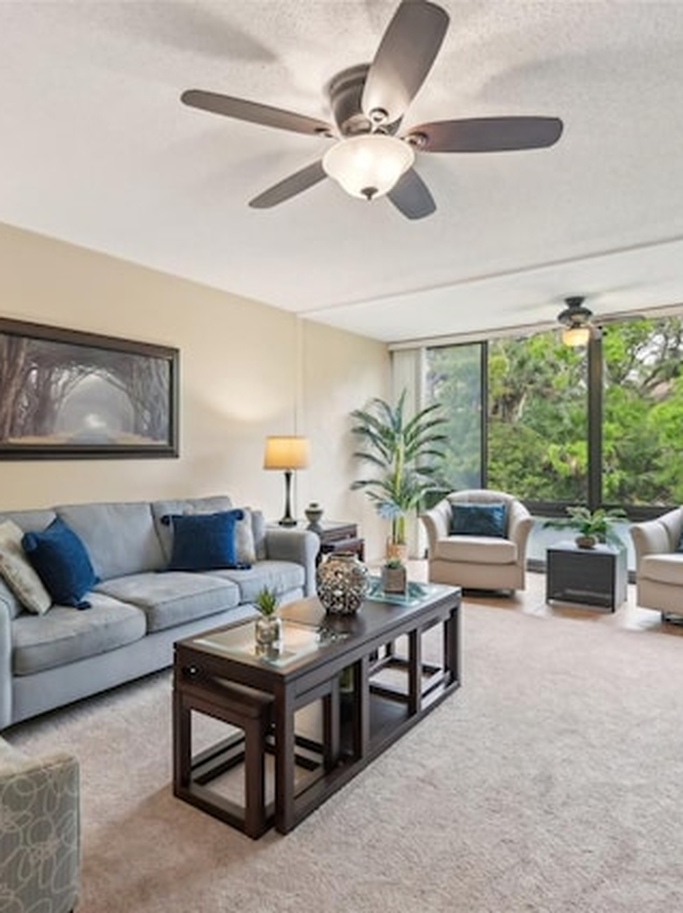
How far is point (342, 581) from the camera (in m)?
2.56
